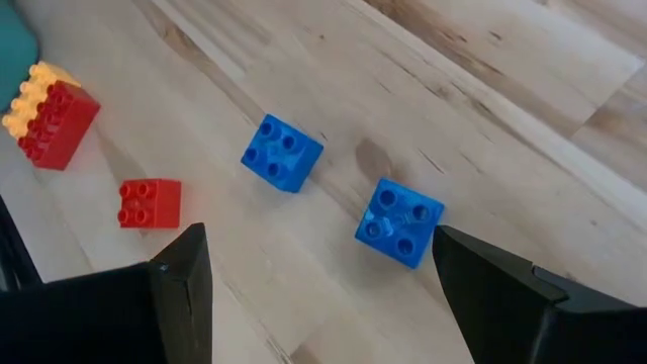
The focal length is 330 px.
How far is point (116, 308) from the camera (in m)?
0.046
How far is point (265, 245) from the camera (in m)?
0.195
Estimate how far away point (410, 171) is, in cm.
17.0
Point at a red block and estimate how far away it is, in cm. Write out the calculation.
Location: (149, 211)
Edge pixels: (149, 179), (149, 228)
Apparent span = 228 - 179 = 49 px
True span: about 3.1 cm
Depth = focal length * true span / apparent span = 330 * 3.1 / 49 = 20.9 cm
